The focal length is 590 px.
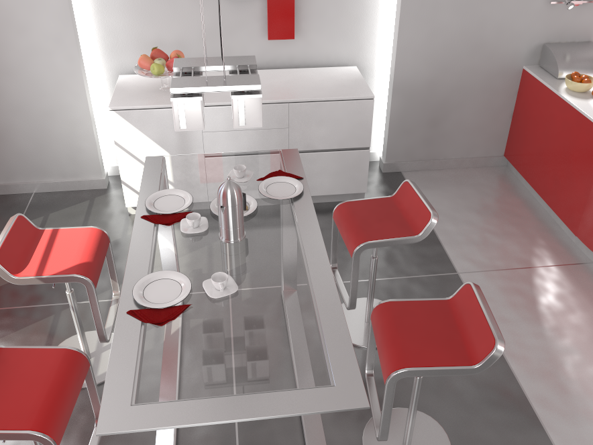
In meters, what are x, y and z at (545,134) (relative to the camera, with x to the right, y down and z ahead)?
(1.84, -0.65, 4.39)

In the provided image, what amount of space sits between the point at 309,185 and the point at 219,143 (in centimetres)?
75

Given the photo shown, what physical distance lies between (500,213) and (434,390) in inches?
73.5

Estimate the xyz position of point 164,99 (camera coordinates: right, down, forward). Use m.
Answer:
(-0.90, -0.84, 4.05)

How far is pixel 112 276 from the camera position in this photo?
3.20 m

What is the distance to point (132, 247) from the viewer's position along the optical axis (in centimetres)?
244

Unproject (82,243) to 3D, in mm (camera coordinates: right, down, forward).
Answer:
(-1039, 104, 2895)

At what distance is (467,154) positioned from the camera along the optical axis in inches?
198

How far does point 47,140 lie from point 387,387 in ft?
11.1

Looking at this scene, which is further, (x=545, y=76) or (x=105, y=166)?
(x=105, y=166)

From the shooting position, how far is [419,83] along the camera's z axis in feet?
15.1

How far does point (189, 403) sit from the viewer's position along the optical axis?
1.79 metres

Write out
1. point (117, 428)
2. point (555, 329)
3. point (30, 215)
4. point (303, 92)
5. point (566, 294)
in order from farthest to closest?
point (30, 215) > point (303, 92) > point (566, 294) > point (555, 329) > point (117, 428)

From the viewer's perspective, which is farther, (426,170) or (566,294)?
(426,170)

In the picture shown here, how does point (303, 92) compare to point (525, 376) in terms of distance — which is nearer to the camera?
point (525, 376)

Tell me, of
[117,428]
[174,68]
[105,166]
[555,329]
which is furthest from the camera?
[105,166]

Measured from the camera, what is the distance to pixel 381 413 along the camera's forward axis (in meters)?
2.40

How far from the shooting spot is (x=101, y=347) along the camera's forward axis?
10.9 ft

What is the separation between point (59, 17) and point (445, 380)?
11.1 feet

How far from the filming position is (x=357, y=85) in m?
4.27

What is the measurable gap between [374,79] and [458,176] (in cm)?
107

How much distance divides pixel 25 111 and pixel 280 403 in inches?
137

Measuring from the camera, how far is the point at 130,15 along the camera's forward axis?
4.26 m
